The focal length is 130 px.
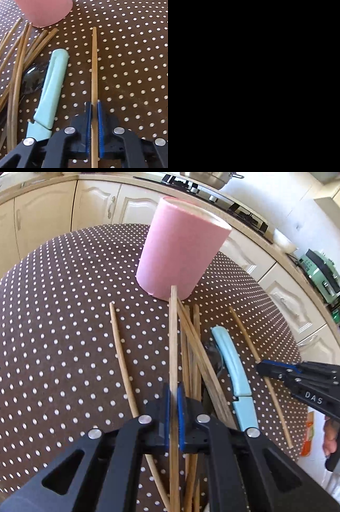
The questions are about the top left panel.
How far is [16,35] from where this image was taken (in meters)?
0.203

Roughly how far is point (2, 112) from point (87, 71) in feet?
0.440

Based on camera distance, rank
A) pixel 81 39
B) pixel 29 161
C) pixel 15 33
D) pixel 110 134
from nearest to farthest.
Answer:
pixel 29 161
pixel 110 134
pixel 81 39
pixel 15 33

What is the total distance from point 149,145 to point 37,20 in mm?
207

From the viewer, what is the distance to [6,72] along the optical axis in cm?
18.3

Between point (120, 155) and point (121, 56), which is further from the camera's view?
point (121, 56)

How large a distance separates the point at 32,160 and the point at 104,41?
0.502ft

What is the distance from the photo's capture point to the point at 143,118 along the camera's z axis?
129 millimetres

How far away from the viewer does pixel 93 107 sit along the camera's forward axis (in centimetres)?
12.3

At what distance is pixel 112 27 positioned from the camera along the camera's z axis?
167 mm

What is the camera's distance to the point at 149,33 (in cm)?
15.4

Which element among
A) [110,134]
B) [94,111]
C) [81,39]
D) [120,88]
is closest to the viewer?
[110,134]

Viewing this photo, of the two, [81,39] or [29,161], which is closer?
[29,161]

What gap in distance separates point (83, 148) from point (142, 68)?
114 millimetres

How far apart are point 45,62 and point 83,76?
0.057 m

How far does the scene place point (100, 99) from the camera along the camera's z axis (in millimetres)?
144

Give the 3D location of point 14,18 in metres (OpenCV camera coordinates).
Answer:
(-0.148, -0.129, 0.221)

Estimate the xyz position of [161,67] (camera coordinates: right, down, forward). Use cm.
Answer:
(9.3, -1.9, 13.9)

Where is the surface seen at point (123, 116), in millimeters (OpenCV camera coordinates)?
(42, 35, 134)

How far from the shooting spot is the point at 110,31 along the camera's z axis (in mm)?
167

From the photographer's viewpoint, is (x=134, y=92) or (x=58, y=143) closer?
(x=58, y=143)

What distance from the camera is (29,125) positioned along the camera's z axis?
0.476 feet

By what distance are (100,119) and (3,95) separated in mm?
141
